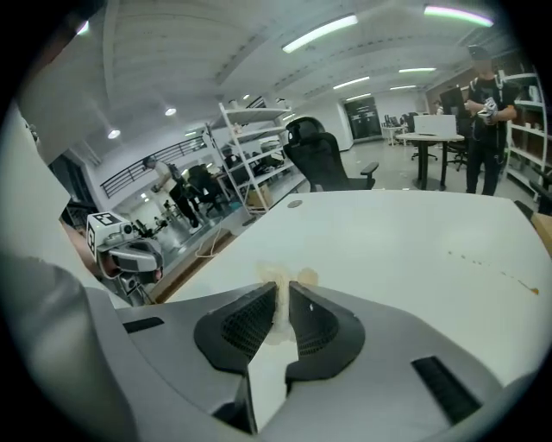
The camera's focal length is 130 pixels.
Question: What's the depth to point (222, 188)?
Answer: Approximately 3217 millimeters.

Question: Order point (323, 258) and point (159, 222) by distance to the camera: which is closest?
Answer: Going with point (323, 258).

Question: At what distance from the camera does point (198, 172) appear?
Answer: Depth: 2677 millimeters.

Question: Okay, how far behind point (388, 255) does point (365, 187) sit?
Answer: 747 millimeters behind.

Question: Report the depth value at point (366, 217).
Answer: The depth is 259 millimeters.

Question: For the log: distance between point (388, 255) and point (222, 188)?
Answer: About 3612 millimeters.

Question: Not the pixel distance, the real one: how far is point (198, 172) from point (366, 217)?
Answer: Roughly 3427 millimeters.

